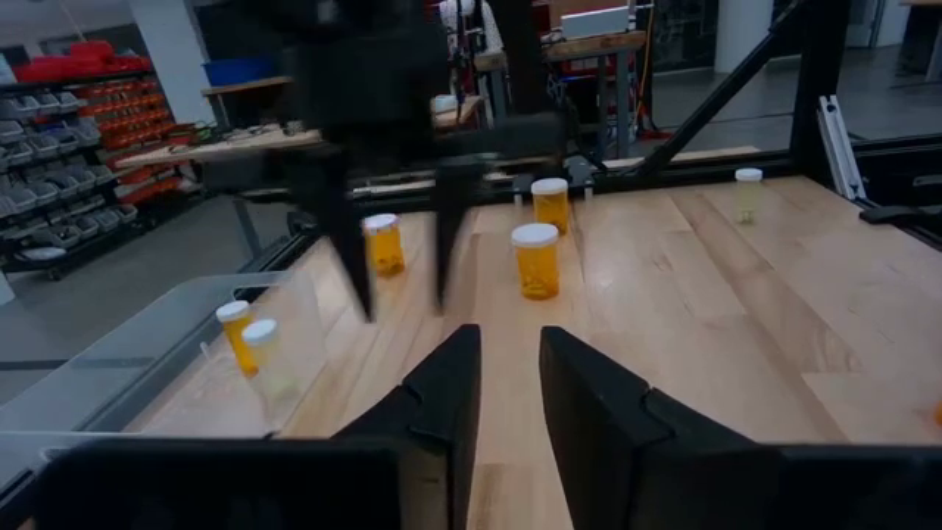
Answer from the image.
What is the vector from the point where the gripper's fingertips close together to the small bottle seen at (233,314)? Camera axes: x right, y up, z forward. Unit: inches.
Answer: -8.5, -0.7, 11.6
